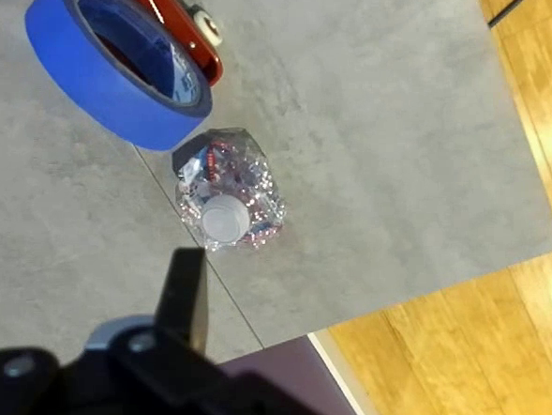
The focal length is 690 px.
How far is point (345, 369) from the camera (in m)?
1.52
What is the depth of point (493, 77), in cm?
39.8
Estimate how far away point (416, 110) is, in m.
0.41
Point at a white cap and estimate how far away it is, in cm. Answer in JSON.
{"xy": [223, 214], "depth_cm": 39.2}
